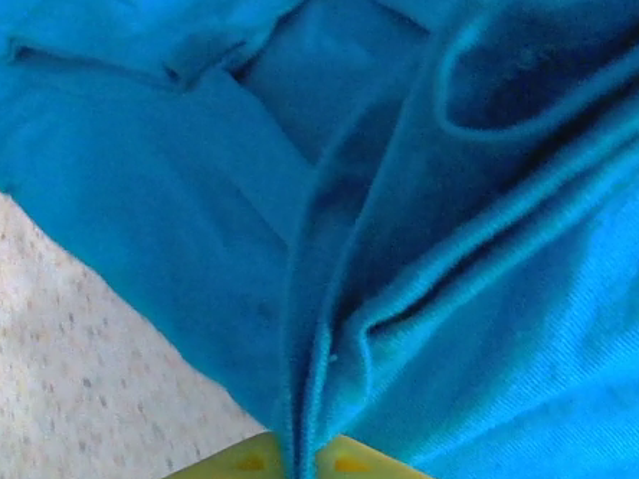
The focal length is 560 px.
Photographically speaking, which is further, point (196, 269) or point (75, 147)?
point (75, 147)

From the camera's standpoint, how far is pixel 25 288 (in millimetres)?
252

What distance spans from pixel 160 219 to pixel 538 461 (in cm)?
15.4

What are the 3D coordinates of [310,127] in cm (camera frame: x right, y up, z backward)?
(-0.4, 4.0, -20.2)

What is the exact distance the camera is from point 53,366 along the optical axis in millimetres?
240

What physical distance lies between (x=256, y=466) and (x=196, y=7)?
0.606 ft

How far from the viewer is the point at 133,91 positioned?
22.6 cm

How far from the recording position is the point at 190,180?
0.700 feet

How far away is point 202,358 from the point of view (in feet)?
0.681

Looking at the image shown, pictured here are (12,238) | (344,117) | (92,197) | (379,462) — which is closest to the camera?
(379,462)

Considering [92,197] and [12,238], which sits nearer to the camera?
[92,197]

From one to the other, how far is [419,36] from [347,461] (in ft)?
0.500

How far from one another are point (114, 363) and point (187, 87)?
0.116m

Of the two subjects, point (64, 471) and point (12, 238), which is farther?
point (12, 238)

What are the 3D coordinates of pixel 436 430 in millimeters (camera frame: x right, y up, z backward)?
(30, -49, -144)

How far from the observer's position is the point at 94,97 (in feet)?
0.770

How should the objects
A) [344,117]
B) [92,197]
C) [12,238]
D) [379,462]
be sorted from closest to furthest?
[379,462]
[344,117]
[92,197]
[12,238]

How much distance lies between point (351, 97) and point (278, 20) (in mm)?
44

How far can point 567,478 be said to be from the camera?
15.5cm

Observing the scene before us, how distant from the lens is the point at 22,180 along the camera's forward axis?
0.246 meters

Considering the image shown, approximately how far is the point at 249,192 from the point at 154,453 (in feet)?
0.363

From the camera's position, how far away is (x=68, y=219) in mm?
235

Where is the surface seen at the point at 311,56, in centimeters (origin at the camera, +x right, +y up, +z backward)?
(-0.3, 6.6, -20.5)
